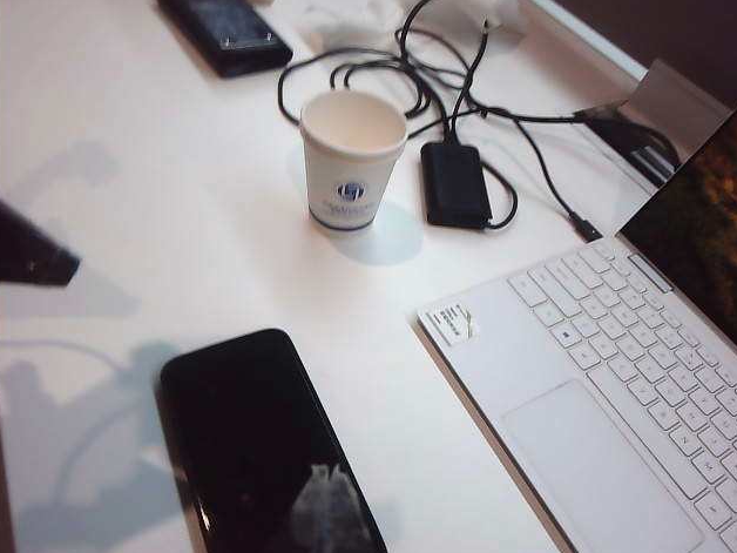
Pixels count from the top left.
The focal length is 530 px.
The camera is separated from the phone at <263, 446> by 0.298 m.
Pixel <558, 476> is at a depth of 0.317 m.
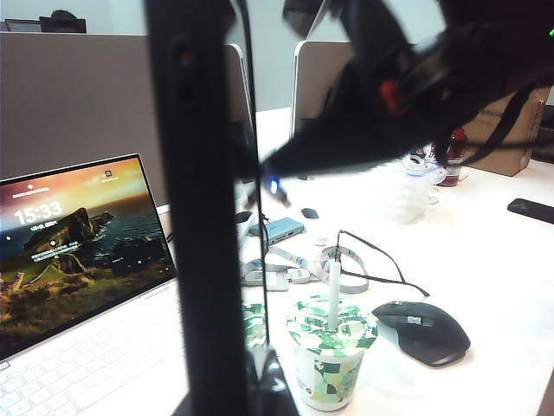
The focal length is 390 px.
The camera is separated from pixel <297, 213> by 0.856 m.
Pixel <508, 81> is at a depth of 0.233 m.
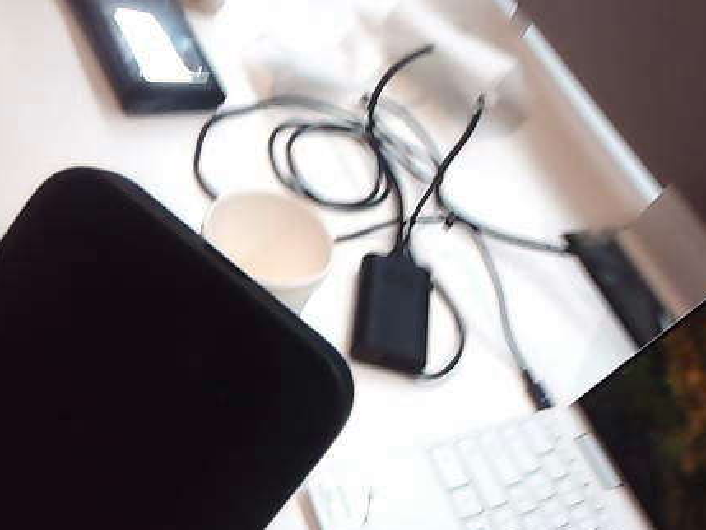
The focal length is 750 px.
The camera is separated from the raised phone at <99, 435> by 0.165 m.
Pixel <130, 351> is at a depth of 0.161 m.
